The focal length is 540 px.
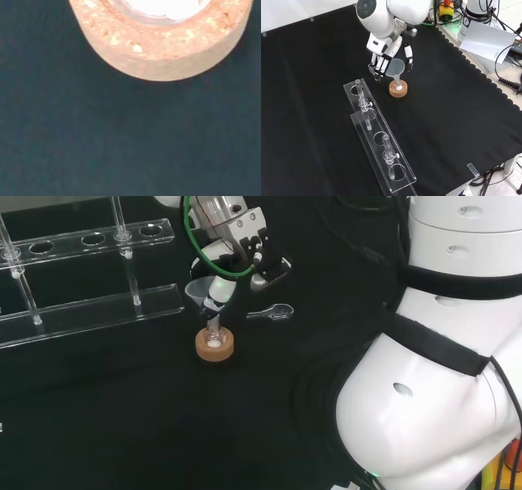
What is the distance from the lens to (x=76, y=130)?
0.230 meters

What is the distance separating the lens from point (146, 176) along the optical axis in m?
0.223

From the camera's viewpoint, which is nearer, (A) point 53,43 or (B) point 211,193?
(B) point 211,193

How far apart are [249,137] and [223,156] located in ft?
0.045

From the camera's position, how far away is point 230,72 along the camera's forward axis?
0.763ft

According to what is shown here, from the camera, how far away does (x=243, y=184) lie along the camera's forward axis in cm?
21.9

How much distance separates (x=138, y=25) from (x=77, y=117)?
0.049m

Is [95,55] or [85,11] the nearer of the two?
[85,11]

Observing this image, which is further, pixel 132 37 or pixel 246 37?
pixel 246 37

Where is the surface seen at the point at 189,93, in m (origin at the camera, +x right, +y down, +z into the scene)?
(0.025, -0.002, 0.231)

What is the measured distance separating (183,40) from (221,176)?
59 mm

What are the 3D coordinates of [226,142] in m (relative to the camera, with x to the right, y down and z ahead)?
(0.040, 0.019, 0.224)

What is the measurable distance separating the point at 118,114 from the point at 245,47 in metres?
0.063

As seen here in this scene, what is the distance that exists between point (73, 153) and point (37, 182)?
1.8cm

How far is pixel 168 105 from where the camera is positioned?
0.230m

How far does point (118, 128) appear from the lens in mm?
229

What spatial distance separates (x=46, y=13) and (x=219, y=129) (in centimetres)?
9.3

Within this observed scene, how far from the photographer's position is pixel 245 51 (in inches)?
9.23

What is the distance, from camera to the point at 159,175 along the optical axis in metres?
0.223

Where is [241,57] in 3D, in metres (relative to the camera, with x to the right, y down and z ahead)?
(0.049, -0.018, 0.234)

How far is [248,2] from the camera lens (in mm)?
209
